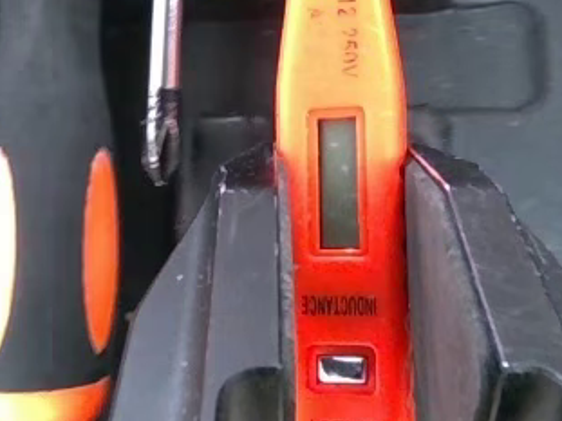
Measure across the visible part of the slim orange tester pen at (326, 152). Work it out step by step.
True size ≈ 1.7 cm
Edges: (275, 154), (407, 150)
Size in pixels = √((407 − 275)² + (154 − 150)²) = 132 px
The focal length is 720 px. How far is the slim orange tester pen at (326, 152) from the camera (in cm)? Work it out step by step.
Distance from the camera = focal length × true size ÷ size in pixels = 720 × 1.7 ÷ 132 = 9.3 cm
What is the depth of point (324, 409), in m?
0.090
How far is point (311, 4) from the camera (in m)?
0.094
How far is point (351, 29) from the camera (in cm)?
9.3
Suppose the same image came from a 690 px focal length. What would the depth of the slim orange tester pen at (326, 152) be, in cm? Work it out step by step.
Distance from the camera = focal length × true size ÷ size in pixels = 690 × 1.7 ÷ 132 = 8.9 cm
